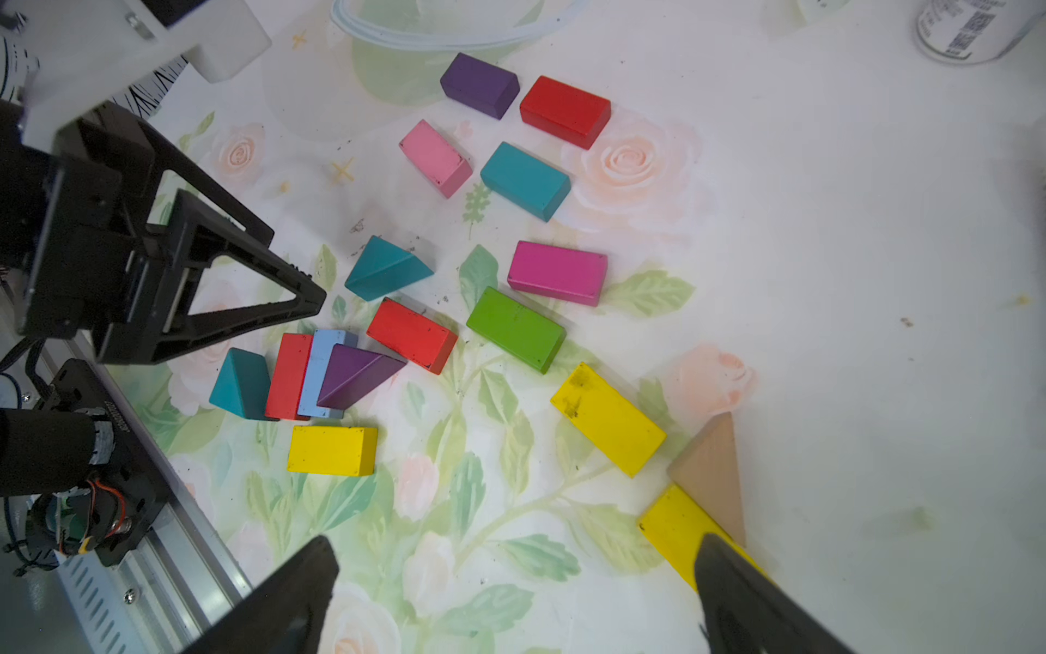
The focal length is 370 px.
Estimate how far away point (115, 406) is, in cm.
33.3
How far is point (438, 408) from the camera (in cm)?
24.9
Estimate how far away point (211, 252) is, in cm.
15.6
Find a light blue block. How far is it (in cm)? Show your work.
Pixel: (521, 178)
Edges: (490, 158), (562, 202)
Size in the image = √((562 - 490)² + (202 - 158)²) = 84 px
Physical size ≈ 6.2 cm
Distance = focal length · physical size / size in the image = 370 · 6.2 / 84 = 27.3 cm
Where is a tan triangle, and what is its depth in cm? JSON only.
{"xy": [703, 468], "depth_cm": 17.5}
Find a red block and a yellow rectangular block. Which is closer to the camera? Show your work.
Red block: pixel (561, 110), depth ≈ 26.0 cm
Yellow rectangular block: pixel (615, 425), depth ≈ 20.2 cm
Compare the depths: 20.2 < 26.0
Closer to the camera: yellow rectangular block
